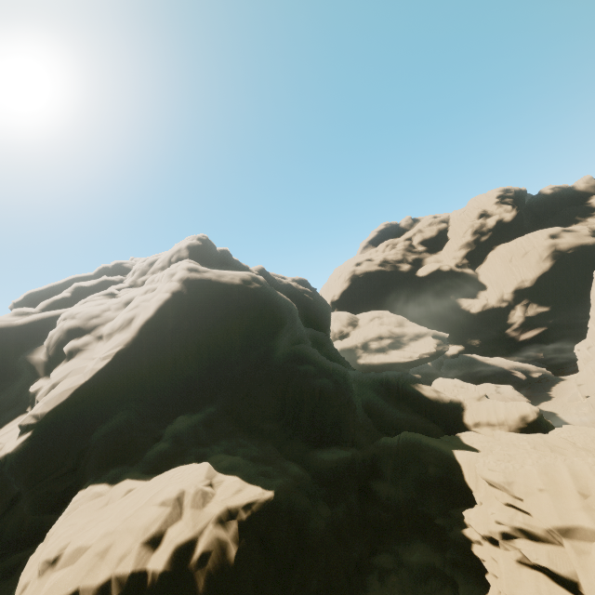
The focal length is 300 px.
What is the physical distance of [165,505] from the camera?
11172mm

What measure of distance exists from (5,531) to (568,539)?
23.2 m

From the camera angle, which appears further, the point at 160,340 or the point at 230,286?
the point at 230,286

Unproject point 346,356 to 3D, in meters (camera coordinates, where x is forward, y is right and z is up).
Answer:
(79.56, 13.05, -15.79)

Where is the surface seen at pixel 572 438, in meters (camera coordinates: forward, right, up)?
(20.64, 19.06, -9.77)

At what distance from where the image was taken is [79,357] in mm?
21578

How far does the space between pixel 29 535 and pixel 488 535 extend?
1994 cm

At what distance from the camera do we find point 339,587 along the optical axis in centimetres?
1284

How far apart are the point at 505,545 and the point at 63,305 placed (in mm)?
40897

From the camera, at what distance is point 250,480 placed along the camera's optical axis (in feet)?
43.9

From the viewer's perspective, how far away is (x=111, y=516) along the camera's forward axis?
38.0 feet

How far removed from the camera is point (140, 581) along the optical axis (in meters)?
9.22

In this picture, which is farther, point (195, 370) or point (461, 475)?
point (195, 370)

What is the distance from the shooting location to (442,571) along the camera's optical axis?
1233cm

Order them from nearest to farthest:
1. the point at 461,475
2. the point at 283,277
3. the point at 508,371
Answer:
the point at 461,475, the point at 283,277, the point at 508,371

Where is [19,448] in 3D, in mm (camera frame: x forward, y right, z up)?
(15047, -14083, -7641)

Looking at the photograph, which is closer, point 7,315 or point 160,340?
point 160,340

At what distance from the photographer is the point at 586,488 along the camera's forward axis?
11.1m

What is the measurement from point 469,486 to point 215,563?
38.4 ft

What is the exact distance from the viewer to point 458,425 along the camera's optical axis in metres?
31.7

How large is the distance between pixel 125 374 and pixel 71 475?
6276mm

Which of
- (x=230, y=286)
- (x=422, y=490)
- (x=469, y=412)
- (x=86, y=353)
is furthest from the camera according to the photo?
(x=469, y=412)

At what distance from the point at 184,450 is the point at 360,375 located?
23.4 m
